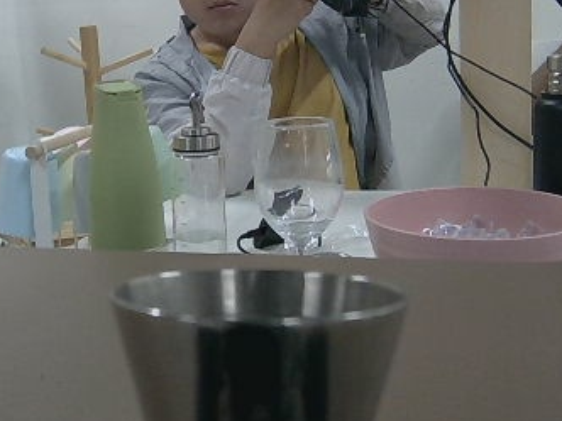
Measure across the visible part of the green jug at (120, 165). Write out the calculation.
Actual size ~ 5.8 cm
Edges: (92, 167), (156, 164)
Apparent size = sqrt((156 - 92)**2 + (167 - 164)**2) = 64 px
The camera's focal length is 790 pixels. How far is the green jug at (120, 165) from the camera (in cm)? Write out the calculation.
Distance from the camera = focal length * actual size / apparent size = 790 * 5.8 / 64 = 71.6 cm
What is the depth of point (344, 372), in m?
0.117
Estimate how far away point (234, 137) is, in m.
1.222
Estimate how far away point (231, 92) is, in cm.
119.3
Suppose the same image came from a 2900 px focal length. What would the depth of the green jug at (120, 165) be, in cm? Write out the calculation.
Distance from the camera = focal length * actual size / apparent size = 2900 * 5.8 / 64 = 262.8 cm
